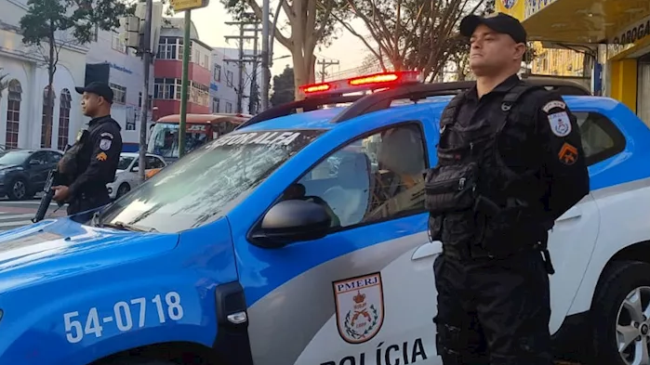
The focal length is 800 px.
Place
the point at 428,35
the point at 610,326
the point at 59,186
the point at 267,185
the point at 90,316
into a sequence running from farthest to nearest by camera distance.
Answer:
the point at 428,35
the point at 59,186
the point at 610,326
the point at 267,185
the point at 90,316

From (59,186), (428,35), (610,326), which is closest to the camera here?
(610,326)

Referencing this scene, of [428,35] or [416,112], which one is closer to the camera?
[416,112]

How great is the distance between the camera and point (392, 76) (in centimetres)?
424

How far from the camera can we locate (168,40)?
56413 mm

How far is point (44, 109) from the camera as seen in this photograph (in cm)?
3796

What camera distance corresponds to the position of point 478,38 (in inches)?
120

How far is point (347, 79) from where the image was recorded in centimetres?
452

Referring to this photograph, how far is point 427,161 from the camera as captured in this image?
3729 millimetres

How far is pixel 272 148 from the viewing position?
3.67 m

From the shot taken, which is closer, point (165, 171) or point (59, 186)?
point (165, 171)

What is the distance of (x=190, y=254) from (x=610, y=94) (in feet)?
51.2

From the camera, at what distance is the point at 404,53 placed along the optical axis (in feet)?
83.7

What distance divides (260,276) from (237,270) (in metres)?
0.10

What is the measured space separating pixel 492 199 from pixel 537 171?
193 millimetres

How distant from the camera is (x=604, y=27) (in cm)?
1538

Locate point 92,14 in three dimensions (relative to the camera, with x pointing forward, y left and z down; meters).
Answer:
(28.11, 8.34, -6.04)

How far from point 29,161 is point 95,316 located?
19.6m

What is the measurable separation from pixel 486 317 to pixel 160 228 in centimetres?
135

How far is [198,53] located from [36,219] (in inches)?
2309

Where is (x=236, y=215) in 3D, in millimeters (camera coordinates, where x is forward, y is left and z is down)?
(3155, 350, 131)

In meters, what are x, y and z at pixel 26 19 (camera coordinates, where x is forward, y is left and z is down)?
(29.34, 11.19, -6.13)

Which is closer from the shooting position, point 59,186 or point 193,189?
point 193,189
